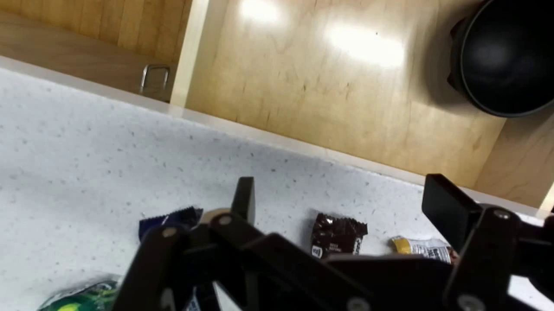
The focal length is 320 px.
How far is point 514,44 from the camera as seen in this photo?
321mm

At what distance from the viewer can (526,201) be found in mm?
309

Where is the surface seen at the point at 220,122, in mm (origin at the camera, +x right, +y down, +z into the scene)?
(-41, -23, 218)

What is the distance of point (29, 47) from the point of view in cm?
46.7

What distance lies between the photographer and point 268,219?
0.727 feet

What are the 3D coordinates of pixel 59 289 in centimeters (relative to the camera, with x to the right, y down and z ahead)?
(-15.7, 9.6, 22.8)

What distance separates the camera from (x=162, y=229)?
107 mm

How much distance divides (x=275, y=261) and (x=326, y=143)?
287mm

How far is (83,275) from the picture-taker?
0.740 feet

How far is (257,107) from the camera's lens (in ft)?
1.158

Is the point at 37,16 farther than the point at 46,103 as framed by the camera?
Yes

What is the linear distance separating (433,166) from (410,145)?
0.040 meters

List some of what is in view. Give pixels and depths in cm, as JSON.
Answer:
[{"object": "open drawer", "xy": [320, 94], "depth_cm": 35.4}, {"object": "black bowl", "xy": [507, 56], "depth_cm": 32.5}]

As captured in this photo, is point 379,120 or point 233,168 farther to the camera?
point 379,120

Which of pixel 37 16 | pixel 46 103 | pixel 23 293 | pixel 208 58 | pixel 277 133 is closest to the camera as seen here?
pixel 46 103

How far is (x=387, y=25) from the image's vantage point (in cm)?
34.0

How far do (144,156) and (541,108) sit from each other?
0.353 metres

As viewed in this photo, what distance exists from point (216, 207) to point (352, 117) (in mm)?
207
